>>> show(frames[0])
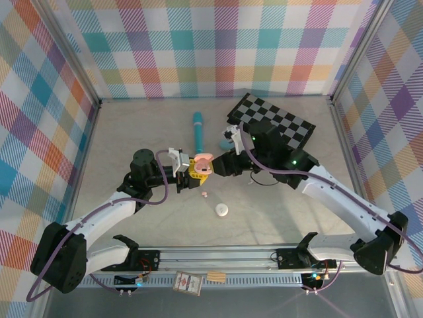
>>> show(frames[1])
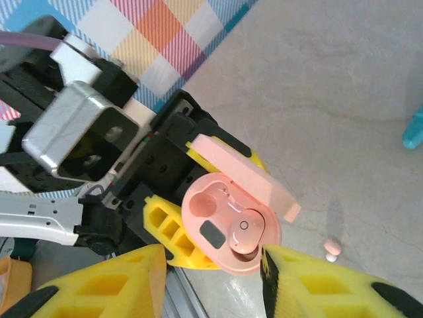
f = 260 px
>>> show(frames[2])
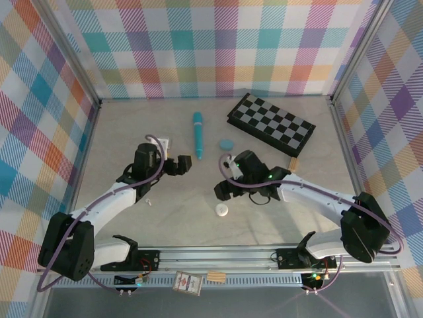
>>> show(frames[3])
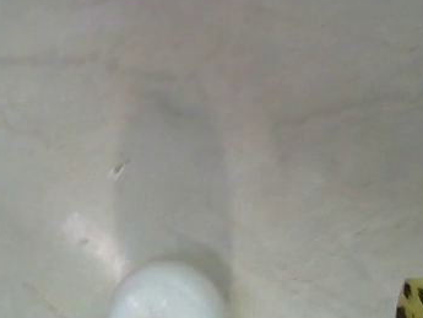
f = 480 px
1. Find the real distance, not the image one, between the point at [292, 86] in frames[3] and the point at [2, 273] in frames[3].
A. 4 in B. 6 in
B.
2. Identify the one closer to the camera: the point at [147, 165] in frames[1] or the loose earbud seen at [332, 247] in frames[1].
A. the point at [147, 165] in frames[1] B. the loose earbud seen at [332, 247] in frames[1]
A.
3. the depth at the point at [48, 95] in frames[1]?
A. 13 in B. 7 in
B.
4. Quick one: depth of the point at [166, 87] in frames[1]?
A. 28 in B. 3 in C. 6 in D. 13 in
A.
